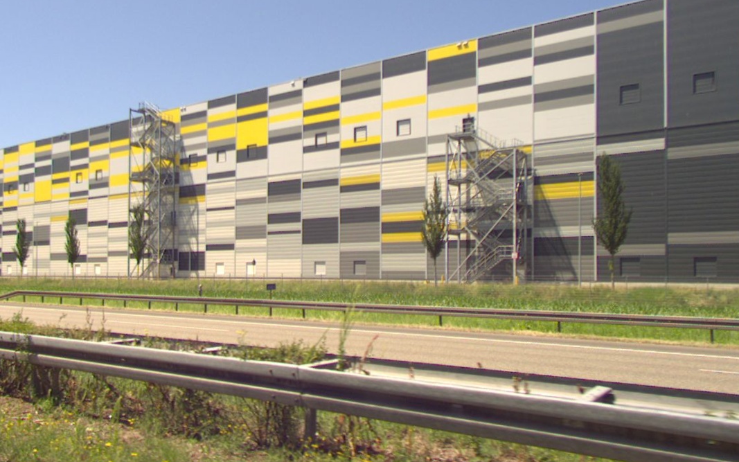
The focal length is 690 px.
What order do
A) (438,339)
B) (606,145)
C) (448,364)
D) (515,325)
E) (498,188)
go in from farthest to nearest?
(498,188) > (606,145) > (515,325) > (438,339) > (448,364)

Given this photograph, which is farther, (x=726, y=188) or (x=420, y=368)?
(x=726, y=188)

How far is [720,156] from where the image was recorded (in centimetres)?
7092

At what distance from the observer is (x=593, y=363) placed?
14.1 m

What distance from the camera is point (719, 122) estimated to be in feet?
233

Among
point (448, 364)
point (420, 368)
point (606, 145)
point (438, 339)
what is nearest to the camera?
point (420, 368)

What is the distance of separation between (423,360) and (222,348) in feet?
13.7

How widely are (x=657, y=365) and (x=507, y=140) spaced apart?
69258 mm

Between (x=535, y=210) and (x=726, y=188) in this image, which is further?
(x=535, y=210)

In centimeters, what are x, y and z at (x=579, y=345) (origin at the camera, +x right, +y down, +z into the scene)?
(549, 299, 1952)

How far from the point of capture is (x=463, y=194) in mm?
79922

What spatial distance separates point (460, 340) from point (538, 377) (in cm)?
879

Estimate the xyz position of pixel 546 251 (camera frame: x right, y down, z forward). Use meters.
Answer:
(18.58, 2.30, 78.65)

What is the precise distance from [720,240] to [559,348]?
193 ft

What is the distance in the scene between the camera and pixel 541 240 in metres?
79.0

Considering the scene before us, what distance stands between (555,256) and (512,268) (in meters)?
4.85

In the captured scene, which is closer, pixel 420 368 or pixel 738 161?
pixel 420 368

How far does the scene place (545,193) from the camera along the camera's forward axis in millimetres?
79110

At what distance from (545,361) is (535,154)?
6841 centimetres

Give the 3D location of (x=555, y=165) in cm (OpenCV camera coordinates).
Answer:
(1943, -677, 7880)

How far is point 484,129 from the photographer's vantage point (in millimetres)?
83369

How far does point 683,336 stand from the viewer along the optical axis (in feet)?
78.5

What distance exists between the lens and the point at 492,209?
3093 inches
